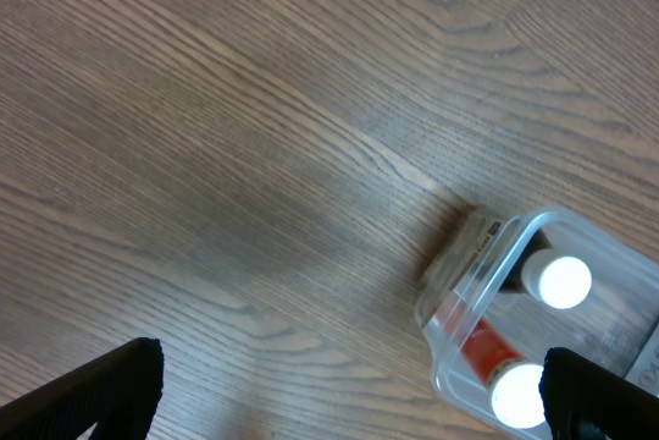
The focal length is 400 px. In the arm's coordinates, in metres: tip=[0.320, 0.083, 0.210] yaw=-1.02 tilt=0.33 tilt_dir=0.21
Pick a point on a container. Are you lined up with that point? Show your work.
Container: pixel (602, 328)
Going straight down, the gripper lands at: (317, 224)
Error right in the picture ≈ 0.254 m
Error up in the picture ≈ -0.095 m
Picture right, in the arm's axes = (cos(yaw), sin(yaw)) = (cos(-1.02), sin(-1.02)) = (0.523, -0.852)
Picture up, in the arm's axes = (-sin(yaw), cos(yaw)) = (0.852, 0.523)
Move = error right × picture right + error up × picture up = 0.254 × (0.523, -0.852) + (-0.095) × (0.852, 0.523) = (0.052, -0.266) m
New position = tip + move = (0.320, 0.083) + (0.052, -0.266) = (0.372, -0.183) m
Distance to move = √(0.052² + (-0.266)²) = 0.271 m
Lined up (within 0.02 m)? 0.271 ≥ 0.02, so no
